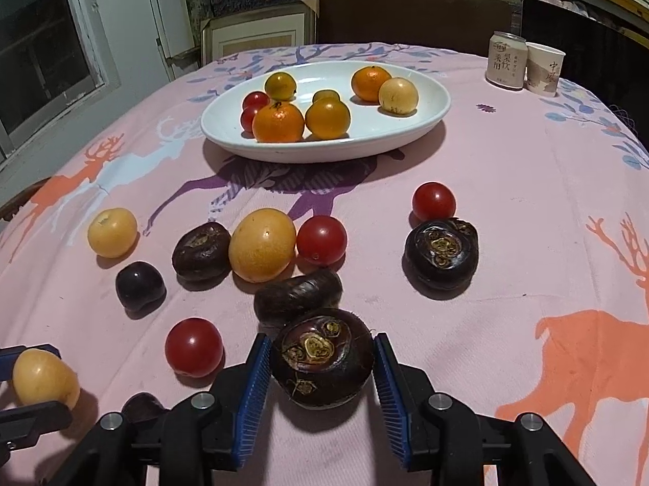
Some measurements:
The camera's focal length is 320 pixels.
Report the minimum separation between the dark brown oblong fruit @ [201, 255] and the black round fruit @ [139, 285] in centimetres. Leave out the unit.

1.1

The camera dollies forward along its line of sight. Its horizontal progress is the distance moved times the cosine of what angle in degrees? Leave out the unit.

46

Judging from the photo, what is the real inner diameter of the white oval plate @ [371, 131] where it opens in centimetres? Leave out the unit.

25.0

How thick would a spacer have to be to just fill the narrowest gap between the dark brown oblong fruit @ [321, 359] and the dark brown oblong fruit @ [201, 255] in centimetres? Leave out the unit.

7.7

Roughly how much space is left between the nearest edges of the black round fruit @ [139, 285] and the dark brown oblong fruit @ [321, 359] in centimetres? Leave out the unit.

10.2

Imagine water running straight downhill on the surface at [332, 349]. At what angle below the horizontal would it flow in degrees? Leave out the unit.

8

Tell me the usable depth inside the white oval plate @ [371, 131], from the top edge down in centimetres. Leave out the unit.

3.1

